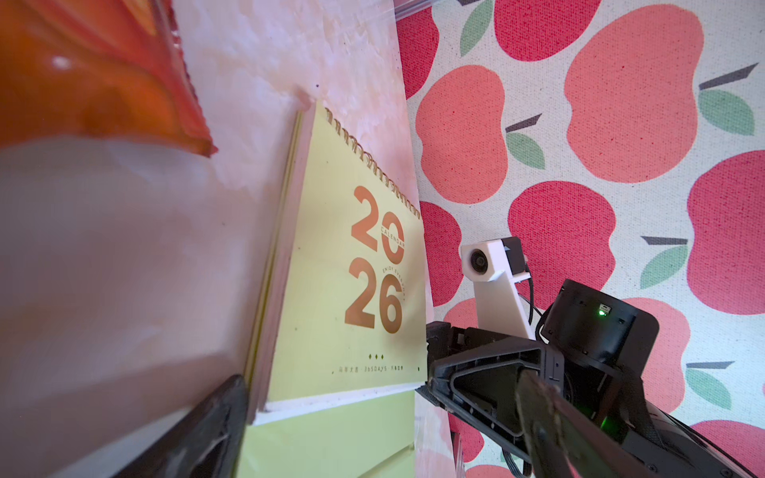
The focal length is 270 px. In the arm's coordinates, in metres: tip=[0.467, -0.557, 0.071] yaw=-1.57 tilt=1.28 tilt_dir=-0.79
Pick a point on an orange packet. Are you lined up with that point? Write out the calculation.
Orange packet: pixel (95, 70)
Spot straight below the gripper: (312, 378)
Gap right in the image ≈ -0.082 m
Gap up in the image ≈ 0.059 m
Image right, in the arm's axes = (cos(yaw), sin(yaw)) = (cos(-1.57), sin(-1.57)) = (0.001, -1.000)
Image up, in the arm's axes = (-sin(yaw), cos(yaw)) = (1.000, 0.001)
Move = gap right × image right + gap up × image up = -0.082 × (0.001, -1.000) + 0.059 × (1.000, 0.001) = (0.059, 0.082) m
Target = tip + move = (0.467, -0.557) + (0.059, 0.082) = (0.526, -0.475) m
Length of the move = √(0.059² + 0.082²) = 0.101 m
Lined up (within 0.02 m)? 0.101 ≥ 0.02, so no
